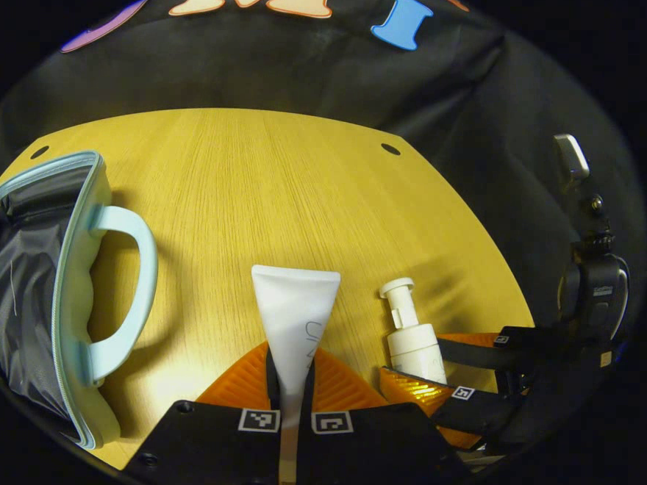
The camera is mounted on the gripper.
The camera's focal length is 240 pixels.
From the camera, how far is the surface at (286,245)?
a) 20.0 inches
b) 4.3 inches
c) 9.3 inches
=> c
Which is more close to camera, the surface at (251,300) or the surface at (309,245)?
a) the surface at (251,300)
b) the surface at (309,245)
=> a
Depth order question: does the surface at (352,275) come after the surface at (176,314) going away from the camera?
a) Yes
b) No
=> a
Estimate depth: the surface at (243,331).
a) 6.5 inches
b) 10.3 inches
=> a
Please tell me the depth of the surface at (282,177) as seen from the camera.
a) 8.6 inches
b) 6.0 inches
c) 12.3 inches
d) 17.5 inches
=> c
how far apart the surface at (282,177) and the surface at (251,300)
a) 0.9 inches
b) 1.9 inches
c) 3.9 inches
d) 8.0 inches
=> d
